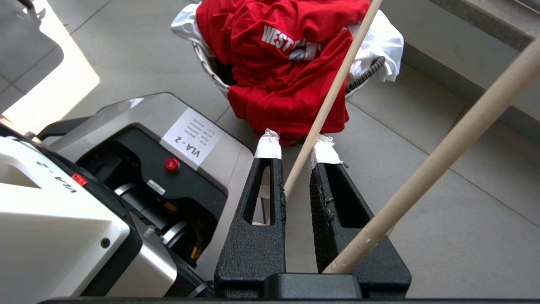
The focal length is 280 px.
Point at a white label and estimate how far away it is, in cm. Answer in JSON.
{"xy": [194, 135], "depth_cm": 56.5}
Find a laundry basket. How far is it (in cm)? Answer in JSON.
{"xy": [207, 61], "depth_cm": 54.9}
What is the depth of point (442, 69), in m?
0.814
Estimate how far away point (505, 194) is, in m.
0.772
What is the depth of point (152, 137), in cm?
56.8
